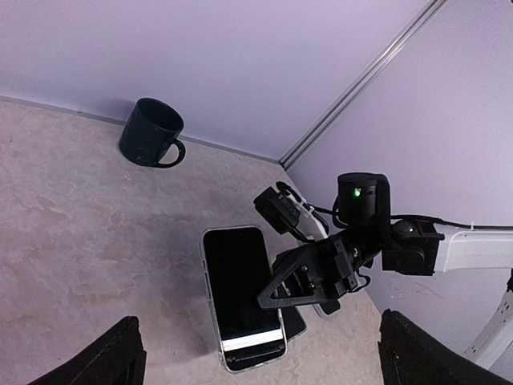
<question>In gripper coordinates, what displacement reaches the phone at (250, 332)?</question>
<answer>Left: 8 millimetres, then down: 152 millimetres, then forward: 110 millimetres</answer>
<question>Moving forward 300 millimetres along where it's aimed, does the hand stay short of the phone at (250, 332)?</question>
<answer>No</answer>
